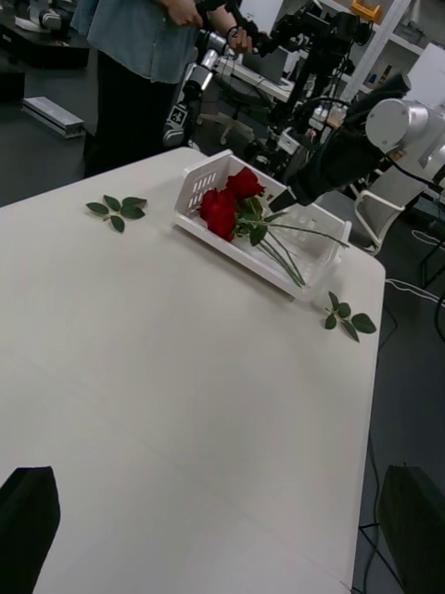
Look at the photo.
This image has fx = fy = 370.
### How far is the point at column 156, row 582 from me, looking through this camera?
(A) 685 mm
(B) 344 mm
B

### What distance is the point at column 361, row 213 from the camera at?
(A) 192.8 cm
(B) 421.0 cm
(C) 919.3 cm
A

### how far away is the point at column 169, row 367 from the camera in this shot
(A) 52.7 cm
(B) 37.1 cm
A

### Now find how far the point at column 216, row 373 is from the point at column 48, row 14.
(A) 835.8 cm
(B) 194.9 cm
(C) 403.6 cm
C

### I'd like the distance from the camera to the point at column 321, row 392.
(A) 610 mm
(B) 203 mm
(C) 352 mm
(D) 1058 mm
A

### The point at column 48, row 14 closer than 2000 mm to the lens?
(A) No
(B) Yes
A

